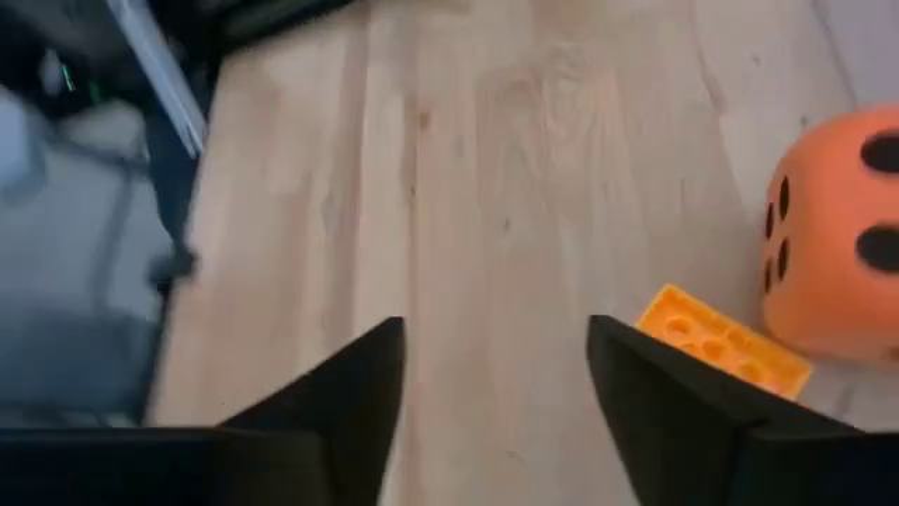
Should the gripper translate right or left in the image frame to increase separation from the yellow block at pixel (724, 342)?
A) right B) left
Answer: B
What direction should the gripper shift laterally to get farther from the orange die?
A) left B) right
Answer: A
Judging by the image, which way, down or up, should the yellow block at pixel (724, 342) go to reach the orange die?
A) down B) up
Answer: B
